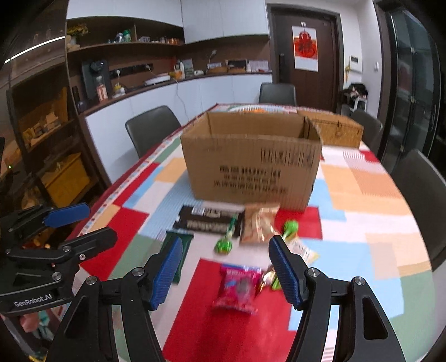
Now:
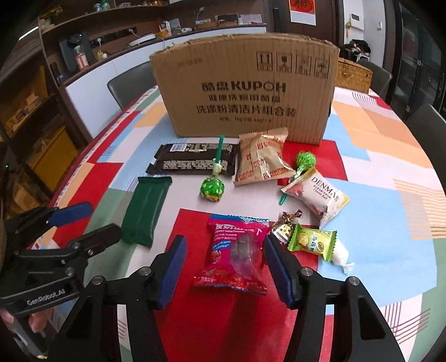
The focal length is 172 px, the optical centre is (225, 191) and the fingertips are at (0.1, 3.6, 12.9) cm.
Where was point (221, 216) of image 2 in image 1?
[229, 264]
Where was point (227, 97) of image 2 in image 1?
[237, 178]
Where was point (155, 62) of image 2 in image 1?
[184, 143]
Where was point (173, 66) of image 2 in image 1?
[199, 150]
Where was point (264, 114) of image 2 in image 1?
[264, 191]
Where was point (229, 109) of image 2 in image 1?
[238, 186]
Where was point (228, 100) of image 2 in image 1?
[238, 179]
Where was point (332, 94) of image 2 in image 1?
[315, 175]
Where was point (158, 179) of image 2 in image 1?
[183, 235]
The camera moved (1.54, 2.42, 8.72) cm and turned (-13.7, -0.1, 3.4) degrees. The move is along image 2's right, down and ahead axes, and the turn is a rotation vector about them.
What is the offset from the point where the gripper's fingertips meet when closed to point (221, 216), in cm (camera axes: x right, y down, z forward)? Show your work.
Match in image 1: (229, 264)
Lens distortion: too large to triangulate
Estimated depth ≈ 16.4 cm
Right of the camera = (x − centre x) × depth ÷ focal length = (221 − 225) × 16.4 ÷ 172 = -0.4 cm
Down from the camera = (y − centre y) × depth ÷ focal length = (216 − 191) × 16.4 ÷ 172 = 2.4 cm
Offset = (right, down, depth) − fingertips = (-0.4, 2.4, 16.4) − (0.1, 3.6, 12.9) = (-0.5, -1.2, 3.5) cm
Between the fingers? no
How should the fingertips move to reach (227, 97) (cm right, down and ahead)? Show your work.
Match in image 1: (237, 178)
Lens distortion: too large to triangulate
Estimated depth ≈ 19.2 cm
Right of the camera ≈ 0.2 cm
Down from the camera ≈ -11.7 cm
Offset = (right, down, depth) − fingertips = (0.2, -11.7, 19.2) − (0.1, 3.6, 12.9) = (0.1, -15.3, 6.3) cm
Between the fingers? no
